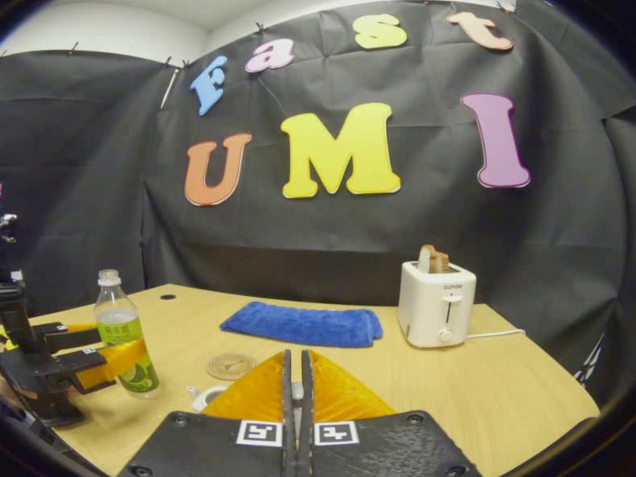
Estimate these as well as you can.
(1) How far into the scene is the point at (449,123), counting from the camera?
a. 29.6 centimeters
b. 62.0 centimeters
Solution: b.
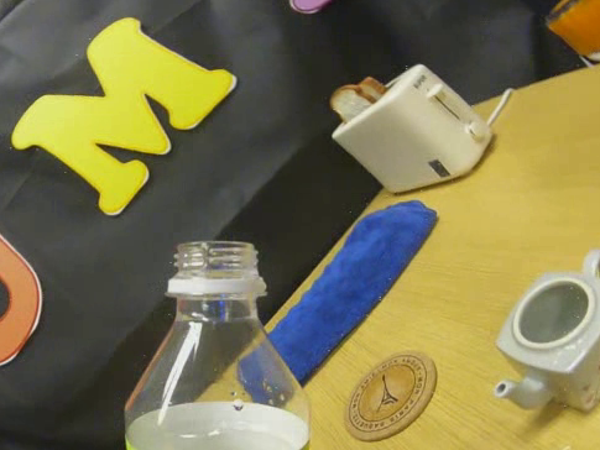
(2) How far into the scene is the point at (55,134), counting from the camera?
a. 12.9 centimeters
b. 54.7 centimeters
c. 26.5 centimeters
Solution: b.
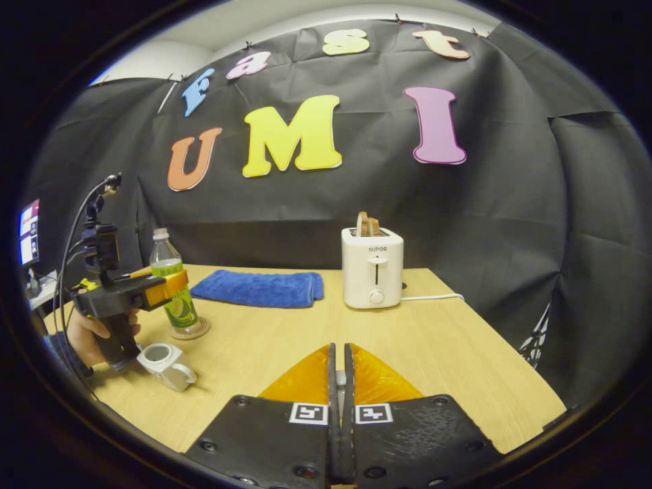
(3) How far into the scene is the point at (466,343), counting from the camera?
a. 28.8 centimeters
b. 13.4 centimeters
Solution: a.
